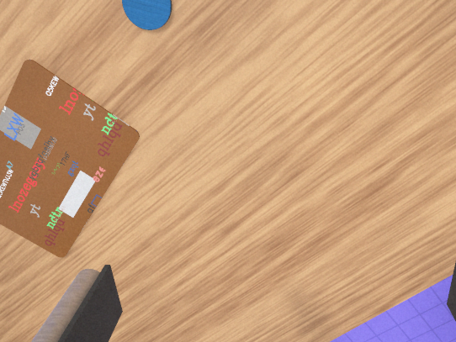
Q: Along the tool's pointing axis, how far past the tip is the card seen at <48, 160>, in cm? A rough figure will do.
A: 10 cm from the fingertips.
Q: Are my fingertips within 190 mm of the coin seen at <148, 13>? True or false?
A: true
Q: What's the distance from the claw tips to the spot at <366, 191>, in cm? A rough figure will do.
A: The spot at <366, 191> is 11 cm away.
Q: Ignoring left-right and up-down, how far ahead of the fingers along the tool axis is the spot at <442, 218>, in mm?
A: 96 mm forward.
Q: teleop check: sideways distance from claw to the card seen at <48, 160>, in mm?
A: 107 mm to the left, roughly.
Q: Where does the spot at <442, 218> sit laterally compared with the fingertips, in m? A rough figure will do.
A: Approximately 0.08 m to the right.
